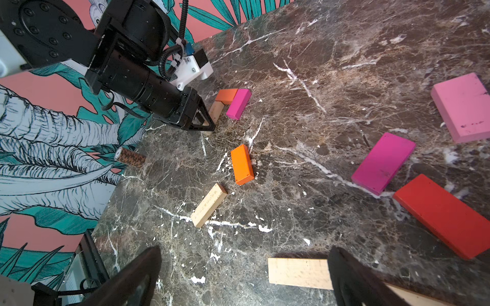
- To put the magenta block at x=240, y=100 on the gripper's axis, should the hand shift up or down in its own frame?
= up
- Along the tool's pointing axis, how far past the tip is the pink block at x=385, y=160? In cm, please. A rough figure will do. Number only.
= 10
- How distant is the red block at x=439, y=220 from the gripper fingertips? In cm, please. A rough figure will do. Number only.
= 17
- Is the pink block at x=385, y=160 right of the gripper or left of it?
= right
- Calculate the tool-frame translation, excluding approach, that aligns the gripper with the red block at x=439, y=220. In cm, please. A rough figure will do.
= 17 right, then 2 down
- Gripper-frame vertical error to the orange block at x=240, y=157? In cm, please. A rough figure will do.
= 4 down
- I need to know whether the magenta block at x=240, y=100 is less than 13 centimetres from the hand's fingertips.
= no
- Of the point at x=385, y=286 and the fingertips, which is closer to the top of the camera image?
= the fingertips
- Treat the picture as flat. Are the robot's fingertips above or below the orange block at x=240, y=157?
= below
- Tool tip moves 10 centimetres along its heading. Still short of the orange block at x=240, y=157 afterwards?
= yes
